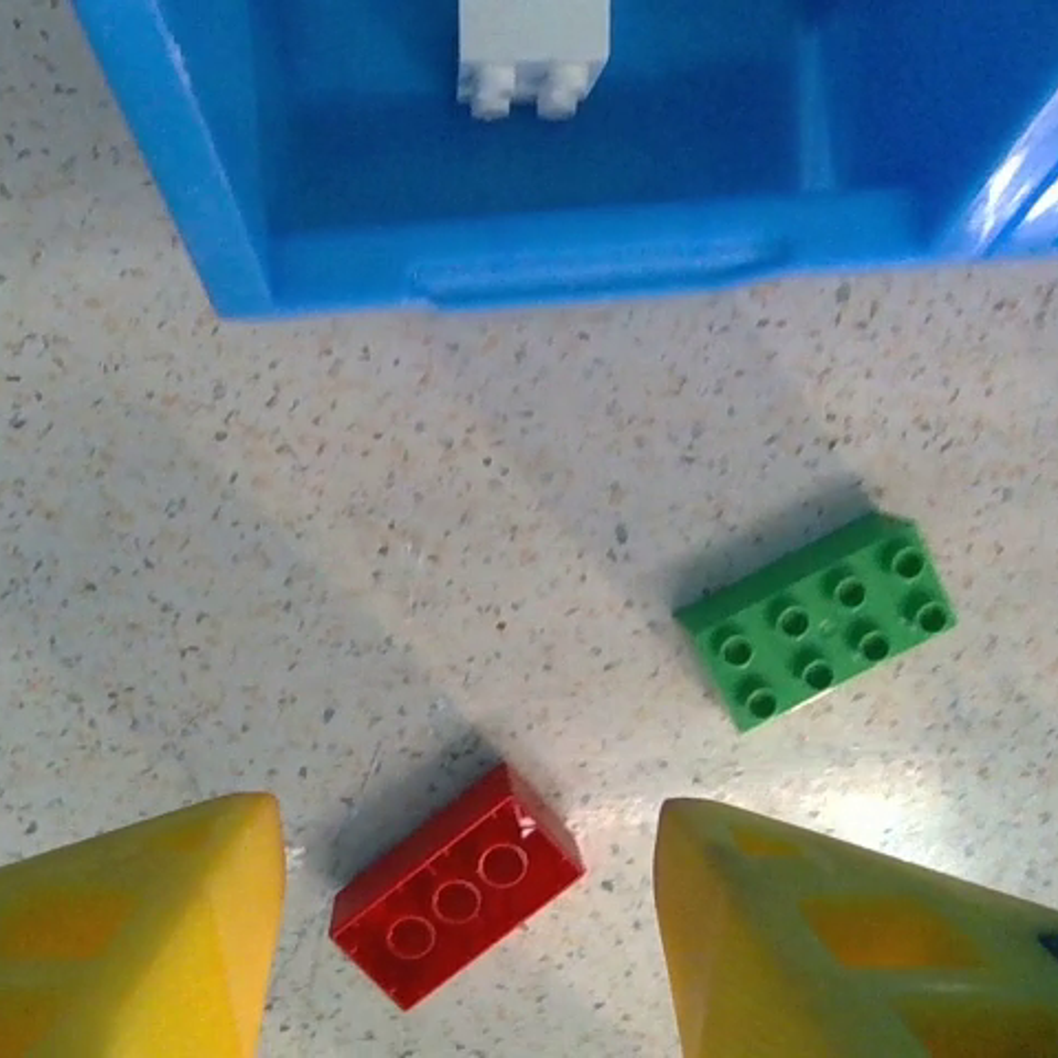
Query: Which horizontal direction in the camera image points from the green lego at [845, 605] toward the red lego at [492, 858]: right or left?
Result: left
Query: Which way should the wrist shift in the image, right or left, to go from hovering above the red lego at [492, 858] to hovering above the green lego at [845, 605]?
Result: right
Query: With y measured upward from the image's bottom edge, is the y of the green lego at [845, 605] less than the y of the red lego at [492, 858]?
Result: no
